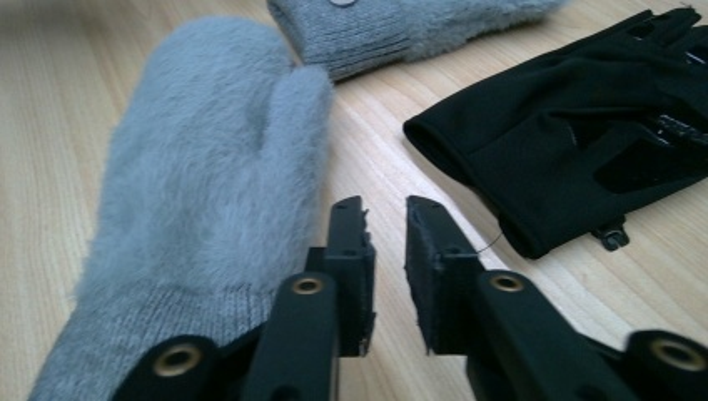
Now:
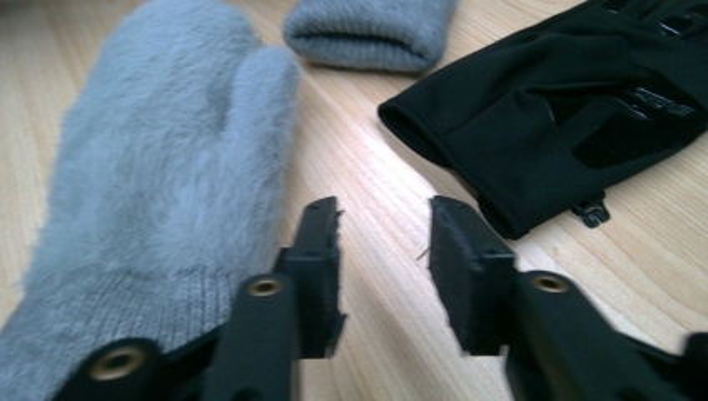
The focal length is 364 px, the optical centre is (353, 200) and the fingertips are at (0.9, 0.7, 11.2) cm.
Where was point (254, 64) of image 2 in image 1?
[291, 84]
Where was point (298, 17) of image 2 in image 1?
[325, 38]
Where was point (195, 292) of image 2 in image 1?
[241, 308]
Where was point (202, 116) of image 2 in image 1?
[242, 134]
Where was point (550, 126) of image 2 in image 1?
[572, 149]
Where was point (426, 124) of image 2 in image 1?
[451, 142]
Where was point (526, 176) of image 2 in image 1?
[547, 197]
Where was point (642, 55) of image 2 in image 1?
[666, 83]
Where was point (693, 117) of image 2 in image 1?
out of view
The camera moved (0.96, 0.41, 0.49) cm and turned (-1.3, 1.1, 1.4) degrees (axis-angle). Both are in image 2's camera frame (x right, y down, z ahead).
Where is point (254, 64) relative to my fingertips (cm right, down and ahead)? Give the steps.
Same point in image 1: (291, 84)
Lens distortion: small
With the camera's turn undone = (291, 84) rotated by (1.3, -1.1, -1.4) degrees = (280, 76)
Disparity in x = 280 - 254 = 26 px
Pixels from centre = 280 - 353 = -73 px
Depth = (focal length · move right - pixels from centre · move ahead) / disparity = (364 · 0.96 - (-73) · 0.49) / 26 = (349.44 - (-35.77)) / 26 = 385.21 / 26 = 14.8 cm
Right of the camera = (x - centre x) · depth / focal length = (254 - 353) · 14.8 / 364 = -4.0 cm
Down from the camera = (y - centre y) · depth / focal length = (64 - 200) · 14.8 / 364 = -5.5 cm
From the fingertips = (right, down, depth) - fingertips = (-4.0, -5.5, 14.8) - (0.9, 0.7, 11.2) = (-4.9, -6.2, 3.6) cm
Between the fingers? no
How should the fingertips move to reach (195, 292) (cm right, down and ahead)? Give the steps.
Same point in image 1: (241, 308)
Lens distortion: small
With the camera's turn undone = (241, 308) rotated by (1.3, -1.1, -1.4) degrees = (237, 302)
Disparity in x = 237 - 195 = 42 px
Pixels from centre = 237 - 353 = -116 px
Depth = (focal length · move right - pixels from centre · move ahead) / disparity = (364 · 0.96 - (-116) · 0.49) / 42 = (349.44 - (-56.84)) / 42 = 406.28 / 42 = 9.7 cm
Right of the camera = (x - centre x) · depth / focal length = (195 - 353) · 9.7 / 364 = -4.2 cm
Down from the camera = (y - centre y) · depth / focal length = (292 - 200) · 9.7 / 364 = 2.5 cm
From the fingertips = (right, down, depth) - fingertips = (-4.2, 2.5, 9.7) - (0.9, 0.7, 11.2) = (-5.1, 1.8, -1.5) cm
Between the fingers? no
